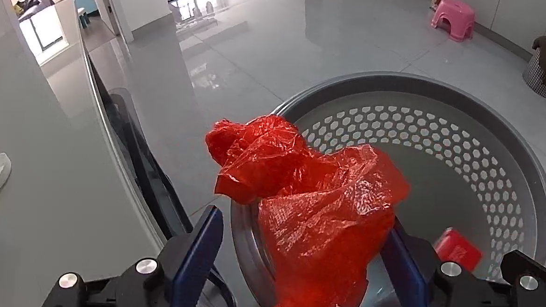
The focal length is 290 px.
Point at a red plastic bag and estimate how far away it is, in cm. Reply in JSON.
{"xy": [326, 214], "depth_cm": 9.5}
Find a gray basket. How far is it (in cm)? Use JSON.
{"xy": [475, 176], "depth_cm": 26.7}
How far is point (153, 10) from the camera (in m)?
1.92
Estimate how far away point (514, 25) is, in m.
1.55
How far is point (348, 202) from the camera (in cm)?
9.5
